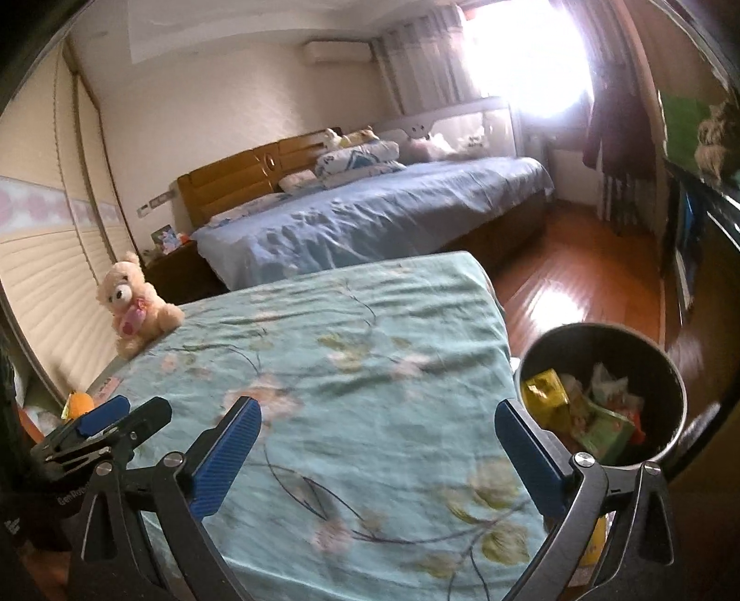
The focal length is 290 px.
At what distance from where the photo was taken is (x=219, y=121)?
205.4 cm

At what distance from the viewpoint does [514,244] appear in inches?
53.99

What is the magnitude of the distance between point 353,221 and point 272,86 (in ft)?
8.773

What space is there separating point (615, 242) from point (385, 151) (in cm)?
170.5

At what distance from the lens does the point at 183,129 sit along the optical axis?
1865mm

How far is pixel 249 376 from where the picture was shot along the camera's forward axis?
1.055 ft

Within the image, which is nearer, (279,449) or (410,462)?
(410,462)

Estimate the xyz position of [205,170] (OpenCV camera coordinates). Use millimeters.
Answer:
(-1467, -1183, 2072)

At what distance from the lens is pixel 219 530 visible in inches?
5.82

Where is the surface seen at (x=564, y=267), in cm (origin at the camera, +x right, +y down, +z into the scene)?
(101.6, -18.7, 125.2)

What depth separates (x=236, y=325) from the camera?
1.478 feet

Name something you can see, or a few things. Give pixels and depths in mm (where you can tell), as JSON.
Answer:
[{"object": "green packet", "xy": [607, 430], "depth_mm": 180}, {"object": "yellow foil packet", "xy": [544, 393], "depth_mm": 223}, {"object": "trash bin", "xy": [668, 370]}]

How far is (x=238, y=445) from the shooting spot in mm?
86

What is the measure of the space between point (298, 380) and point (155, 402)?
0.571 feet

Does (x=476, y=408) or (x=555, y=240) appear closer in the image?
(x=476, y=408)

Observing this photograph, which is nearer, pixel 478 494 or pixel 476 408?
pixel 478 494

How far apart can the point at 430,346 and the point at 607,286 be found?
1.308 metres

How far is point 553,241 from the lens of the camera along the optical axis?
5.054ft
